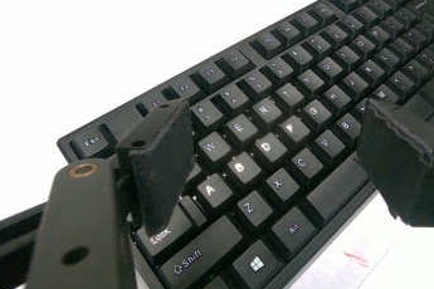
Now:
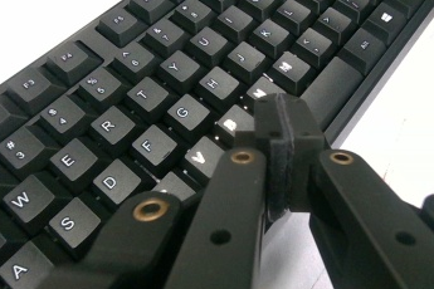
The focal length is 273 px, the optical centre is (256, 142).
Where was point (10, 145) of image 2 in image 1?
[201, 109]
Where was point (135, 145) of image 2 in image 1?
[282, 125]
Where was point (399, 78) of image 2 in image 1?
out of view
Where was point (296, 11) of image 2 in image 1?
[389, 57]
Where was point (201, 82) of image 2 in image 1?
[325, 93]
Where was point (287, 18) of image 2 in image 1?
[383, 61]
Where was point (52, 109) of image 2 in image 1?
[226, 92]
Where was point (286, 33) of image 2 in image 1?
[381, 72]
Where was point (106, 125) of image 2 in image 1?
[262, 109]
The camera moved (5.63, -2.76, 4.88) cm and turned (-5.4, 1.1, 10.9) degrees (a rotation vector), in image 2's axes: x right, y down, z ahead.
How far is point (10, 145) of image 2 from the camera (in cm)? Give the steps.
Match in image 1: (201, 109)
Lens distortion: small
Without the rotation = (201, 109) rotated by (5.4, -1.1, -10.9) degrees = (187, 94)
Parallax in x = 187 − 10 = 177 px
Pixels from centre = 187 − 256 = -69 px
Depth = (focal length × move right − pixels from centre × move ahead) / parallax = (273 × 5.63 − (-69) × 4.88) / 177 = (1536.99 − (-336.72)) / 177 = 1873.71 / 177 = 10.6 cm
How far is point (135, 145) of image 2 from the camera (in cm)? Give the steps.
Match in image 1: (282, 125)
Lens distortion: small
Without the rotation = (282, 125) rotated by (5.4, -1.1, -10.9) degrees = (271, 95)
Parallax in x = 271 − 135 = 136 px
Pixels from centre = 271 − 256 = 15 px
Depth = (focal length × move right − pixels from centre × move ahead) / parallax = (273 × 5.63 − 15 × 4.88) / 136 = (1536.99 − 73.2) / 136 = 1463.79 / 136 = 10.8 cm
